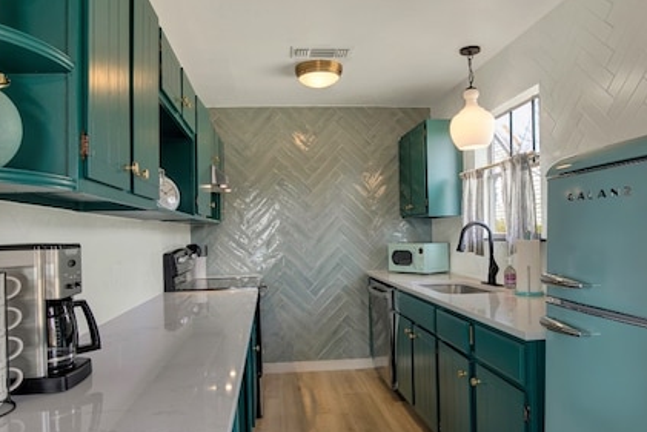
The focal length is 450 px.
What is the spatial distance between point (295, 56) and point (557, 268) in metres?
2.20

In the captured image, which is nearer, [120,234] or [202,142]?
[120,234]

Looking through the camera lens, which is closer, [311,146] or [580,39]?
[580,39]

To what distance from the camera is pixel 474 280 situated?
3.48 metres

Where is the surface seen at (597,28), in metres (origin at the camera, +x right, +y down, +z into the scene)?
(1.28, -0.88, 2.18)

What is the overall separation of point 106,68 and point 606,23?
214 centimetres

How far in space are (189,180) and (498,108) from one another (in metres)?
2.14

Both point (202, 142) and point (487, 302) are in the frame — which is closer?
point (487, 302)

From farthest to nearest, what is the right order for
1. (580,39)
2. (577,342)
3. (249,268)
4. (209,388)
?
(249,268)
(580,39)
(577,342)
(209,388)

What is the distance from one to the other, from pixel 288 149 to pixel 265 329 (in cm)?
171

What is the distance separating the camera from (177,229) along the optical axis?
3.80 m

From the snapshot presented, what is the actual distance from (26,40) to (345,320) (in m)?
3.71

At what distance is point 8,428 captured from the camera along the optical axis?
948mm

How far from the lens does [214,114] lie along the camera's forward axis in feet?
14.0

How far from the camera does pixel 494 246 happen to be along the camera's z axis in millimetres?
3298

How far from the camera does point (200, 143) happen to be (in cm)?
289

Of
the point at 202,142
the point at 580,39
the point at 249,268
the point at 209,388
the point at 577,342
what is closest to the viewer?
the point at 209,388

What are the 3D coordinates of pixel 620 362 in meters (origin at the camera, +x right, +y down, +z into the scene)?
(0.83, 0.41, 1.28)

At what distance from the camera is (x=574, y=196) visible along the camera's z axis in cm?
147

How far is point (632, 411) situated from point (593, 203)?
59cm

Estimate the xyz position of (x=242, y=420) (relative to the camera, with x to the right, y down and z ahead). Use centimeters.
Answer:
(-44, 110, 235)

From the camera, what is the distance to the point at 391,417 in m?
3.16

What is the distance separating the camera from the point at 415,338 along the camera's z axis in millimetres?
2979
